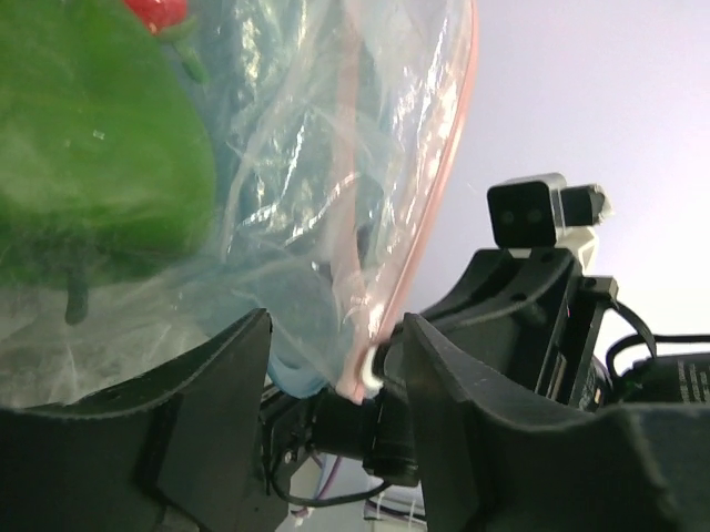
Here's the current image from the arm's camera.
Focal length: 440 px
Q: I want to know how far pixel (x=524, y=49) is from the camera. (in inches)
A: 25.2 inches
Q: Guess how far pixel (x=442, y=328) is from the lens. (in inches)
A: 7.0 inches
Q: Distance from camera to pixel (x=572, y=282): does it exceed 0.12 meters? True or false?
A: true
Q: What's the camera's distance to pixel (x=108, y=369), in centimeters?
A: 21.9 centimeters
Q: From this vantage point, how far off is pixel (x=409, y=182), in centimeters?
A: 15.3 centimeters
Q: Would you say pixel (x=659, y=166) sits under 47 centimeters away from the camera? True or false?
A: false
